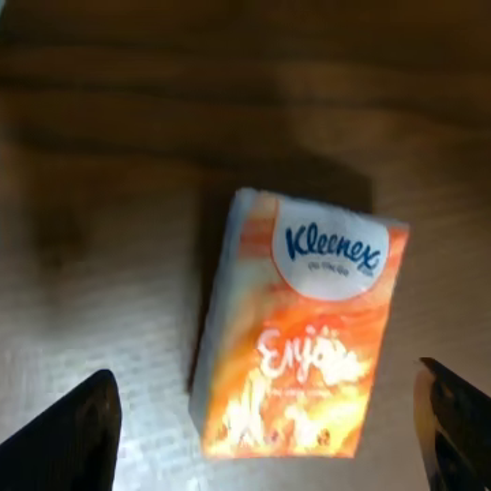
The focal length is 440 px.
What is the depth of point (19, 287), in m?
0.13
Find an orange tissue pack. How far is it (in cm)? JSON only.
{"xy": [300, 328], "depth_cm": 11.5}
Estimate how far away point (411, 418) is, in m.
0.18
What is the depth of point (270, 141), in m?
0.14
